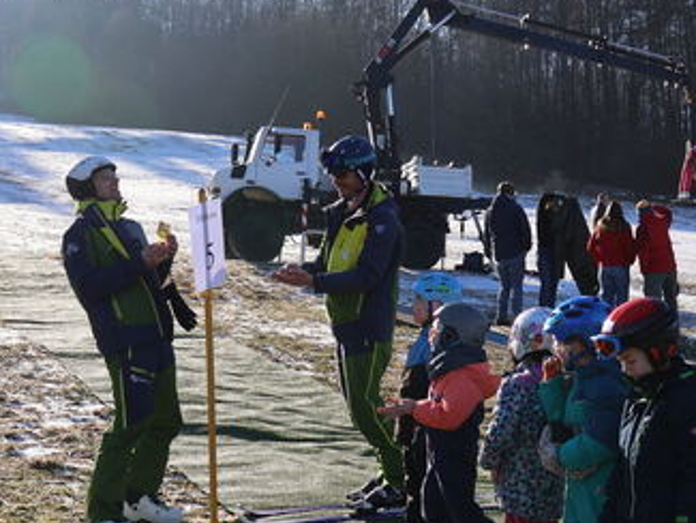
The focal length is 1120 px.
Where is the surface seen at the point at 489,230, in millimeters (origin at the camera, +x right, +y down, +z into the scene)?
(1937, -428, 15367)

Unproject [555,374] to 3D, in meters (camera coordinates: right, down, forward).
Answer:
(0.79, 0.42, 4.26)

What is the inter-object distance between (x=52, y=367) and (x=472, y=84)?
57.3 metres

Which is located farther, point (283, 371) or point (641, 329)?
point (283, 371)

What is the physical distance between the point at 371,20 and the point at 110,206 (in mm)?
72313

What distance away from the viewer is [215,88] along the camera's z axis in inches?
3054

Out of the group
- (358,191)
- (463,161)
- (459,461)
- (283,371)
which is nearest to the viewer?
(459,461)

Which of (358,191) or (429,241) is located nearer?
(358,191)

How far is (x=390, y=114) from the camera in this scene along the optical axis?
2282cm

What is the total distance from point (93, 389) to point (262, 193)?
11.8 metres

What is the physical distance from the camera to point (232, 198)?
69.6ft

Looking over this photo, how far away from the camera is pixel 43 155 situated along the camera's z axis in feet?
161

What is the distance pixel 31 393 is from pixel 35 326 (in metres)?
3.53

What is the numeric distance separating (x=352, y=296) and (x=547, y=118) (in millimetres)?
58122

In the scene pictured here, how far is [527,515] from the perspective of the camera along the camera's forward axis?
4.42 meters

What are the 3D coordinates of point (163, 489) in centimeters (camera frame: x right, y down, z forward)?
(-111, 137, 679)

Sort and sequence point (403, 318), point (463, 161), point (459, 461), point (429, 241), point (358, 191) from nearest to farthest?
point (459, 461)
point (358, 191)
point (403, 318)
point (429, 241)
point (463, 161)

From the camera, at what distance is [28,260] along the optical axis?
1871cm

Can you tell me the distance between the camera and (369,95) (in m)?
22.8

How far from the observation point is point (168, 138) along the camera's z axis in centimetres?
5738

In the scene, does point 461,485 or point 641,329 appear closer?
point 641,329

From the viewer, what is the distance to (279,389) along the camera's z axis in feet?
33.1

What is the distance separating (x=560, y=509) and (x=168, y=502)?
2835 mm
